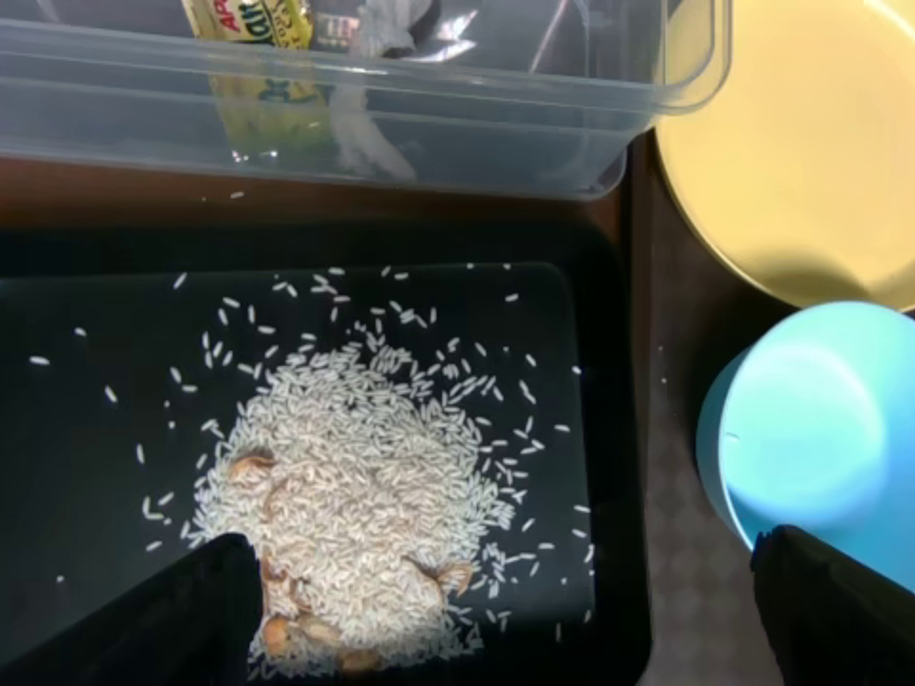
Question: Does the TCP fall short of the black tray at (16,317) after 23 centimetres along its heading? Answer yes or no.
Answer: no

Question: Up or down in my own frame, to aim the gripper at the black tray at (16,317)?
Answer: down

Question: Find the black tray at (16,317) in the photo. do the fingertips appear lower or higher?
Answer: lower

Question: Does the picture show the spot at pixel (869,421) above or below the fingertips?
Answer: above

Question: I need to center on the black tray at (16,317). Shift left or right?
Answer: left

